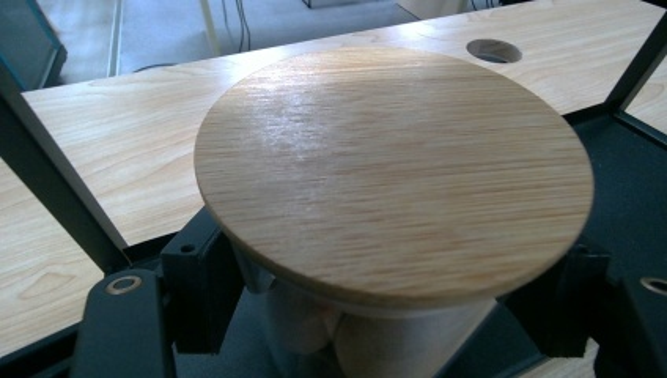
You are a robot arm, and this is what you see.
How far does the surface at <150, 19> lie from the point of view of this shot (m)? about 1.985 m
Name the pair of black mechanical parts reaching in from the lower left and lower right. Gripper fingers.
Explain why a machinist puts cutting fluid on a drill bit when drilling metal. It cools and lubricates the bit, so it cuts more cleanly and lasts longer.
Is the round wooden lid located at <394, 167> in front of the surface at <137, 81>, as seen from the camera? yep
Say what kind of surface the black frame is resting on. A light wood-grain tabletop.
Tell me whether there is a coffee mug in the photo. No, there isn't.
